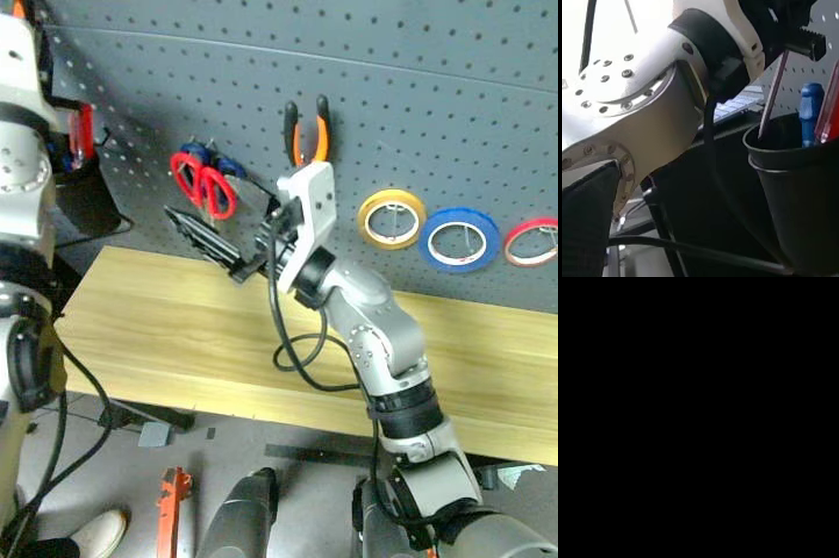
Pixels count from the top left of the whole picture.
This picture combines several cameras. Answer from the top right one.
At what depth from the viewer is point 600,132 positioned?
0.692 feet

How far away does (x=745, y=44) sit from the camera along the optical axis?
0.251 metres

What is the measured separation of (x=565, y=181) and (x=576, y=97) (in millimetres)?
148

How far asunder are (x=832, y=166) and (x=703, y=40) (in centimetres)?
14.5

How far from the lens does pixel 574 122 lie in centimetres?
21.6

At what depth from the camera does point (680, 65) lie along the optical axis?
24.2 centimetres

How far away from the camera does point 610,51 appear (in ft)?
0.813

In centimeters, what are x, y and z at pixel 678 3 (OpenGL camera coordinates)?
(-1.2, 7.6, -26.3)

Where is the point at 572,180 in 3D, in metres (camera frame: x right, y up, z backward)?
(-0.023, -0.008, -0.088)

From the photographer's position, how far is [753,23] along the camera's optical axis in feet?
0.848

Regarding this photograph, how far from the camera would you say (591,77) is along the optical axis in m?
0.237

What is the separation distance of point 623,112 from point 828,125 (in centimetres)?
16.5

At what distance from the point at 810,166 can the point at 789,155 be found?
1.7cm

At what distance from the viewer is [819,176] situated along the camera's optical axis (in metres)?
0.330

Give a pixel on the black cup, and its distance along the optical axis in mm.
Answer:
(808, 186), 332 mm
